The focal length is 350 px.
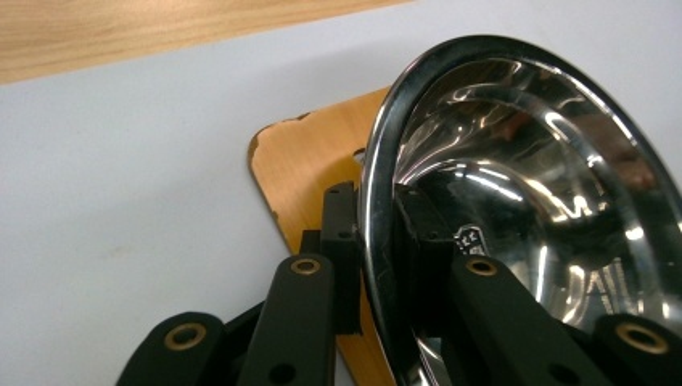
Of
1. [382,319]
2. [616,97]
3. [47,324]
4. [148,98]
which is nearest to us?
[382,319]

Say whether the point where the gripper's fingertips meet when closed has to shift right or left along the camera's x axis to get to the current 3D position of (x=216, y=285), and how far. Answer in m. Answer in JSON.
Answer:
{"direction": "left", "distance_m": 0.050}

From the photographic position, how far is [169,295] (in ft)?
0.352

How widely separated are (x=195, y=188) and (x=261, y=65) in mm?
58

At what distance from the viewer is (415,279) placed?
0.073 m

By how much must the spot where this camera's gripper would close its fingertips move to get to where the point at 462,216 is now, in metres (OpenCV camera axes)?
(0.037, 0.001, 0.021)

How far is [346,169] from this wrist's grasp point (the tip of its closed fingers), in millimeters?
30

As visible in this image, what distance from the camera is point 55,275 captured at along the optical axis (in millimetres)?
99

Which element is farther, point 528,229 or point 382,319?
point 528,229

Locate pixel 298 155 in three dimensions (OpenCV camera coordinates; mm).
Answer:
(-16, -14, 132)

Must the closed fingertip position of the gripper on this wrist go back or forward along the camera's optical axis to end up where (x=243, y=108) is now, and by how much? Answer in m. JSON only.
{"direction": "forward", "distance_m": 0.020}

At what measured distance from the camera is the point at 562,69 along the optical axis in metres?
0.117

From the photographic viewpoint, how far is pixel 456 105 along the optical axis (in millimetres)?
118

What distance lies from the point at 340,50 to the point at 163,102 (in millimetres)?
78

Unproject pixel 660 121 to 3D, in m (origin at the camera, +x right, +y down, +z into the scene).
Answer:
(0.209, -0.047, 0.227)

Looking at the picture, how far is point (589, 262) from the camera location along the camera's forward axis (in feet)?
0.432

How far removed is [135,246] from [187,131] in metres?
0.043

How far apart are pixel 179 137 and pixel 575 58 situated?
0.761 feet

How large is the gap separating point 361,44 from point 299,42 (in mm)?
30

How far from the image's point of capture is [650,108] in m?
0.227

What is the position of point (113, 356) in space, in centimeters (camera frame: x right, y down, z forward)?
(-6.5, 4.6, 9.8)

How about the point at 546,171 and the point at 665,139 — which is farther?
the point at 665,139

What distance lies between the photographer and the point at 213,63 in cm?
13.5

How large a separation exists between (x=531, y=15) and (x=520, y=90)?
129 mm

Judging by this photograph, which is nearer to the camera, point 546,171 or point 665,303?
point 665,303

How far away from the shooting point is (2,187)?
0.102 meters

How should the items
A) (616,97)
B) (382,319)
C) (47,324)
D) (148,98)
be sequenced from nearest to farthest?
(382,319)
(47,324)
(148,98)
(616,97)
